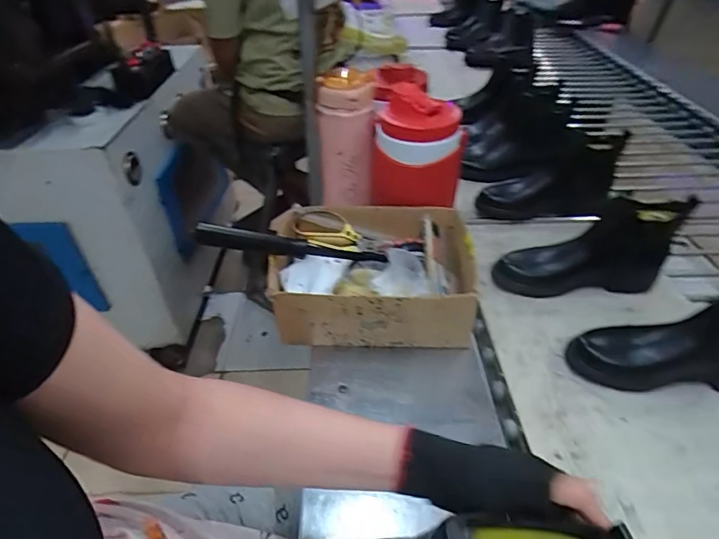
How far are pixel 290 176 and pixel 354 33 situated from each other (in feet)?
2.016

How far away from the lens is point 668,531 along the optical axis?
46.2 cm

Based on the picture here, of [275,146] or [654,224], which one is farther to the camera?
[275,146]

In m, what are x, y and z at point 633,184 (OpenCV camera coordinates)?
(0.600, -0.186, 0.967)

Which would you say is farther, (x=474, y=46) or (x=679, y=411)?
(x=474, y=46)

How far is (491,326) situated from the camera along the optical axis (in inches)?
26.36

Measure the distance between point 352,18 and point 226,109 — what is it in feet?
2.201

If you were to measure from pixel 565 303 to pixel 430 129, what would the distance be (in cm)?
34.8

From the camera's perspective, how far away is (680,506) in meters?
0.478

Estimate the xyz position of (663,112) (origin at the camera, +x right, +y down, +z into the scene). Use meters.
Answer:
(0.850, -0.440, 1.238)

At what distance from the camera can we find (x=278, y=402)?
13.80 inches

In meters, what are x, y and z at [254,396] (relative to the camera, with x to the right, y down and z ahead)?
(-0.083, 0.100, 0.347)

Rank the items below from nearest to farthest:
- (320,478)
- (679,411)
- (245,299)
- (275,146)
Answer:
(320,478) → (679,411) → (275,146) → (245,299)

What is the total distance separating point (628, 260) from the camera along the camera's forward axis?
2.213 ft

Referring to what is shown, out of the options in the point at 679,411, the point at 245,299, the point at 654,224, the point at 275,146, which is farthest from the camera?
the point at 245,299

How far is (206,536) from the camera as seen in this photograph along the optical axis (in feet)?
1.364

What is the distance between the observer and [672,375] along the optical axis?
561 mm

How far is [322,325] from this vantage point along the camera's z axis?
588 mm

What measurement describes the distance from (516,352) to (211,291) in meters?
1.257

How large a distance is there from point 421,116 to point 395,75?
5.51 inches

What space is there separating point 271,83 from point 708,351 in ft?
3.347

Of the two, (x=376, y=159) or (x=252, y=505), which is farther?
(x=376, y=159)

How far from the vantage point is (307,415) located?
0.344m
